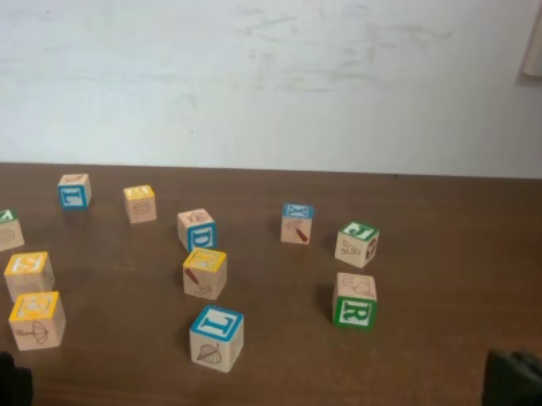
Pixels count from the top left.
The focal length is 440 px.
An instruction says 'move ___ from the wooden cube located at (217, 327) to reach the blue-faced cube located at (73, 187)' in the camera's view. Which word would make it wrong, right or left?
Right
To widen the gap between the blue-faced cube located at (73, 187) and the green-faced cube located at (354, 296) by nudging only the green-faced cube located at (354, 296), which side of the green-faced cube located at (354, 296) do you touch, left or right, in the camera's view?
Left
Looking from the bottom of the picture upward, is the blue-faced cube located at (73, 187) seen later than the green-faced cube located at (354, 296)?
Yes
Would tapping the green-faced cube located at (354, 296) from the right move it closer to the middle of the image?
Yes
